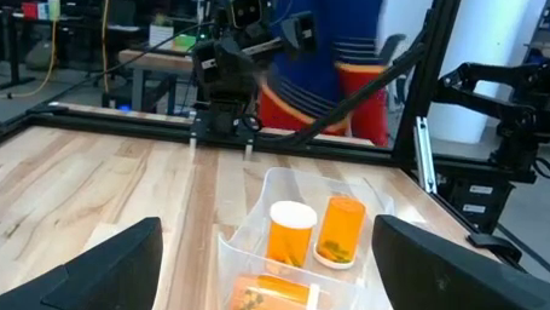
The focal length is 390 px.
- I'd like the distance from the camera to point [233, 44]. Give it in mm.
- About 543 mm
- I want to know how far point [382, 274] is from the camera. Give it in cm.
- About 10.3 cm
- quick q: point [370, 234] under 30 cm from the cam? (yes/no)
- No
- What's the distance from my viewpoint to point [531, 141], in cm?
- About 85.0 cm
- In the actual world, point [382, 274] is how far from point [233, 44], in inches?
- About 19.1 in
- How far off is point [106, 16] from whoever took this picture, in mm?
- About 3603 mm
